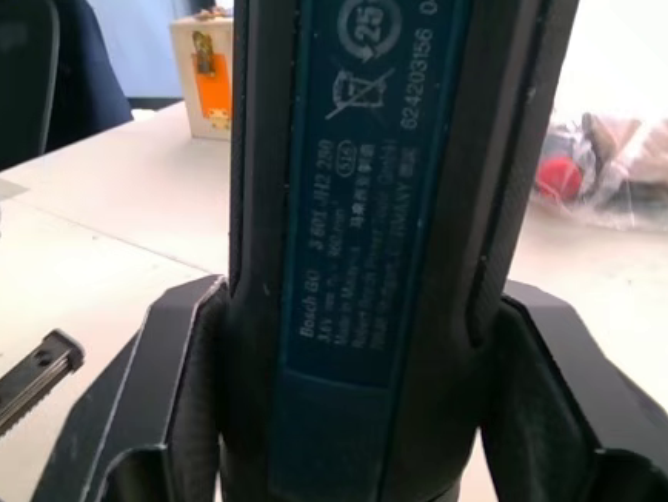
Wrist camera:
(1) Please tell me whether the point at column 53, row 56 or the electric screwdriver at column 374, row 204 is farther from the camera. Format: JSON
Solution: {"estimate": "point at column 53, row 56"}
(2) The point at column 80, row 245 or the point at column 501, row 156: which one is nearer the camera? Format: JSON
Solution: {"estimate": "point at column 501, row 156"}
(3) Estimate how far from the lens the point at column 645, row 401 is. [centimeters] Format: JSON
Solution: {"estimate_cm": 6.5}
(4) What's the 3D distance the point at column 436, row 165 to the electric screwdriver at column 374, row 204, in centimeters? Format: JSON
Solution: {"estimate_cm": 0.7}
